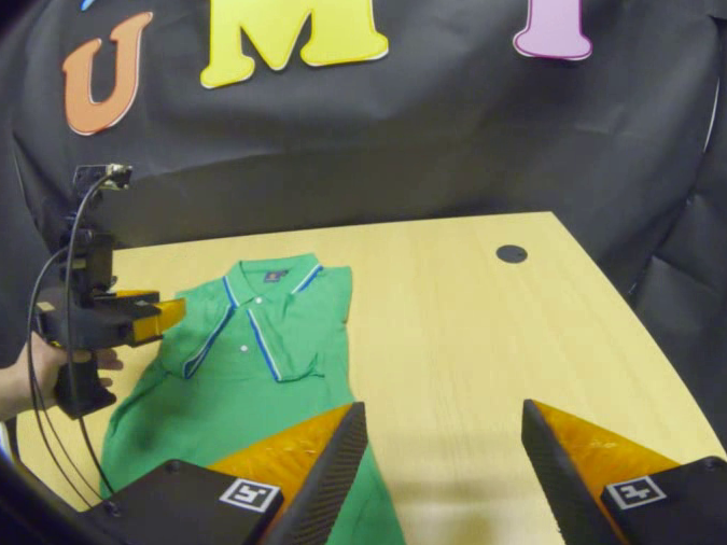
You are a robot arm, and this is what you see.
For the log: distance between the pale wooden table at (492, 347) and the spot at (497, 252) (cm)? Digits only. 23.5
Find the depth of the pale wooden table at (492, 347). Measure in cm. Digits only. 39.1
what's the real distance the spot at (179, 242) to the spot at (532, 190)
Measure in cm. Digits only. 80.6
